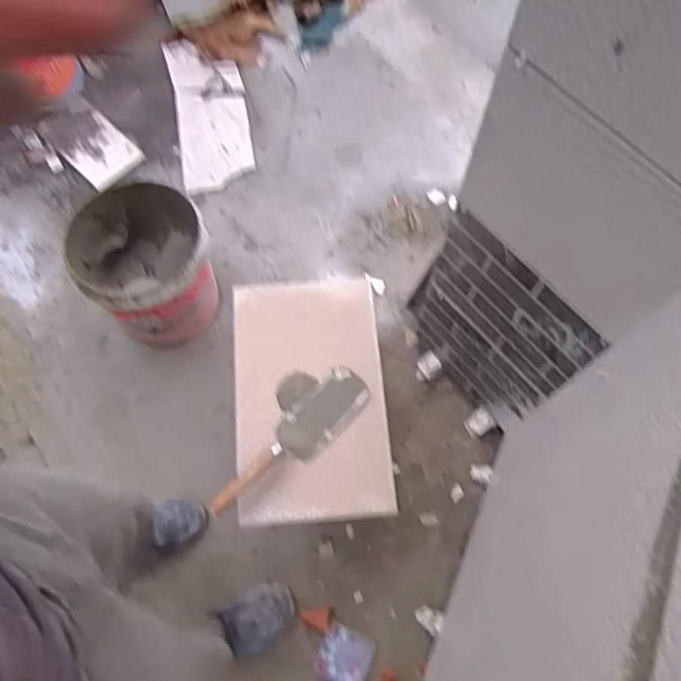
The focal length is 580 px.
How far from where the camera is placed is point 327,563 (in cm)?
138.1

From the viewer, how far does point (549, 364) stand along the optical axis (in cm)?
108.3

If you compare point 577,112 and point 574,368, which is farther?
point 574,368

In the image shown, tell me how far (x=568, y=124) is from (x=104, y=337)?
4.079 ft

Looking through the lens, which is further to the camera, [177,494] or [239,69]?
[239,69]

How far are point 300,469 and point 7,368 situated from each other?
0.981 metres

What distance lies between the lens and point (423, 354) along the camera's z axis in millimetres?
1513

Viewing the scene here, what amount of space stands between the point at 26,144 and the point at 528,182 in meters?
1.608

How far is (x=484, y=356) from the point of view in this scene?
127.3cm

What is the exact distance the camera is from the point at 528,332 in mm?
1056

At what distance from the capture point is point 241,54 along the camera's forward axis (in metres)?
1.967

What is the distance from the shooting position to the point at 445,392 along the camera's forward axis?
1.526 metres

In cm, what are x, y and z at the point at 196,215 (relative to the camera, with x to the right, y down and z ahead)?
(-34.0, -29.6, 137.6)

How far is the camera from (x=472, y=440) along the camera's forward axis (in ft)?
4.770

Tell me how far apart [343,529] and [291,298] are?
57.7 centimetres

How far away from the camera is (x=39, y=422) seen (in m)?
1.497

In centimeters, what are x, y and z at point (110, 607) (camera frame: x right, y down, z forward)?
(-21.9, 25.4, 55.4)

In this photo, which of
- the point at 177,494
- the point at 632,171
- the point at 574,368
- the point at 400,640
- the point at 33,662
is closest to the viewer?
the point at 33,662

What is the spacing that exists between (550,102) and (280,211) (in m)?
1.114

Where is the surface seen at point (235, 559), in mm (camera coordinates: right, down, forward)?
(-245, 514, 1363)

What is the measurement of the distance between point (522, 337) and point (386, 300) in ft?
1.969

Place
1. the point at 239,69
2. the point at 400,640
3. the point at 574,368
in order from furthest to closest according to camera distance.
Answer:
the point at 239,69
the point at 400,640
the point at 574,368

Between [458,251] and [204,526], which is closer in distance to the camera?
[458,251]
